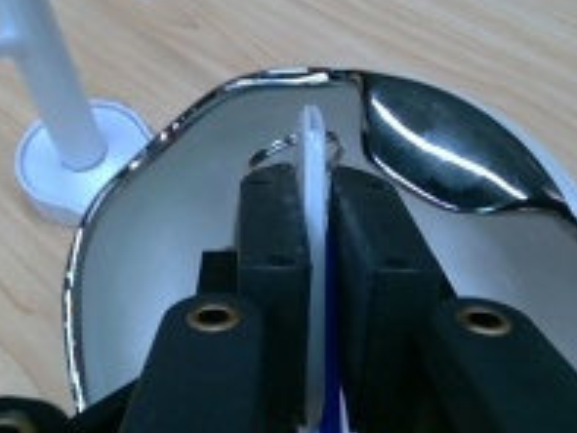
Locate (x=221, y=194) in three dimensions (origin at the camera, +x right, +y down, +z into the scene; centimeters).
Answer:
(-2.1, -0.7, 19.2)

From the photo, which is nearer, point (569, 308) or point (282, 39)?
point (569, 308)

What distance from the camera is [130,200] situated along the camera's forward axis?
0.170 meters

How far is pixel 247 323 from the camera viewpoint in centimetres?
7.1

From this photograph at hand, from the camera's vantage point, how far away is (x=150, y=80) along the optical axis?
309mm

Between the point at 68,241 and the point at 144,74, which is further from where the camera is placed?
the point at 144,74

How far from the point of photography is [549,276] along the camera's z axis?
0.448 ft

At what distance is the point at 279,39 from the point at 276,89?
0.169 meters

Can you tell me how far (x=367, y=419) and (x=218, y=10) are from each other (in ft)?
0.958

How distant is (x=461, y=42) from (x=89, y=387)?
0.802 feet

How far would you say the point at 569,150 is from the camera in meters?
0.278

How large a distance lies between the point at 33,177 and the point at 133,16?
118 millimetres

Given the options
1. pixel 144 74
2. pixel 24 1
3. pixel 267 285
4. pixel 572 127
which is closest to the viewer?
pixel 267 285

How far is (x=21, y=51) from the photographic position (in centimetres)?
20.7

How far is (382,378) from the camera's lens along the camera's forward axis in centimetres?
7.9

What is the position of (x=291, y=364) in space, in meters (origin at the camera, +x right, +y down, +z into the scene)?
(0.000, 0.019, 0.081)

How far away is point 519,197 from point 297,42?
0.215 meters

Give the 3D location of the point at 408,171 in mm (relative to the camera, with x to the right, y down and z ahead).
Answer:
(24, -9, 131)

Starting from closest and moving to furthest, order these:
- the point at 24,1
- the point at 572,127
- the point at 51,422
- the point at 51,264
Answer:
the point at 51,422 < the point at 24,1 < the point at 51,264 < the point at 572,127

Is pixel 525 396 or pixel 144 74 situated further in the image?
pixel 144 74

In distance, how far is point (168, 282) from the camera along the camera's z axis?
0.194m

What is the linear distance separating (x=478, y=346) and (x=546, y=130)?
0.790 ft

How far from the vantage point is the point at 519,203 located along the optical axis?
12.7 centimetres
